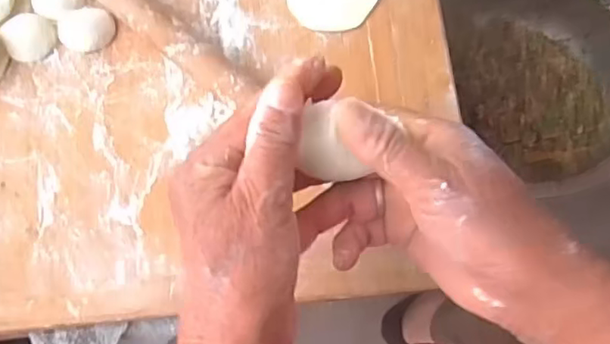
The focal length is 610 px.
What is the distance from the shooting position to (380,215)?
1.009ft

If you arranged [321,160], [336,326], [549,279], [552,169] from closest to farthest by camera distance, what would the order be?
[549,279] → [321,160] → [552,169] → [336,326]

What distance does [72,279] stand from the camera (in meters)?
0.392

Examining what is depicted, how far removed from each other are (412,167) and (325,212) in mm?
61

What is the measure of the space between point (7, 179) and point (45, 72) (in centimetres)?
8.0

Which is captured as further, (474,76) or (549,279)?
(474,76)

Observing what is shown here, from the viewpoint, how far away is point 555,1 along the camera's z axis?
0.722 meters

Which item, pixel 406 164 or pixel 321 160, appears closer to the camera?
pixel 406 164

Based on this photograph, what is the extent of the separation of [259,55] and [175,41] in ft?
0.198

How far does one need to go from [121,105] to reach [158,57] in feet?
0.144

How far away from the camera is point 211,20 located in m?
0.444

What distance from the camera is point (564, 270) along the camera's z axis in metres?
0.241

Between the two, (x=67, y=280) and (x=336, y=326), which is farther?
(x=336, y=326)

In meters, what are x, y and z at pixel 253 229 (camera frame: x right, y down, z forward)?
(-0.021, 0.023, 0.245)

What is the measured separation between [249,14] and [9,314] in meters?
0.258

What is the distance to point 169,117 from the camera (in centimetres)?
42.2

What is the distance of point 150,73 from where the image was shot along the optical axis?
17.02 inches

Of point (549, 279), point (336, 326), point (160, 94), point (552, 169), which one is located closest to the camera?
point (549, 279)

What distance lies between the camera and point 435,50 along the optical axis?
1.416ft

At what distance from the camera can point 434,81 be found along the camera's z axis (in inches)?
16.68

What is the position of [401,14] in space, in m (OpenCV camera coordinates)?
(0.071, -0.116, 0.442)

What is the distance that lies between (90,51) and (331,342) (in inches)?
23.58

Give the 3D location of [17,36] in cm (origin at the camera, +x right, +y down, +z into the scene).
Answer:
(-20.6, -9.7, 43.5)
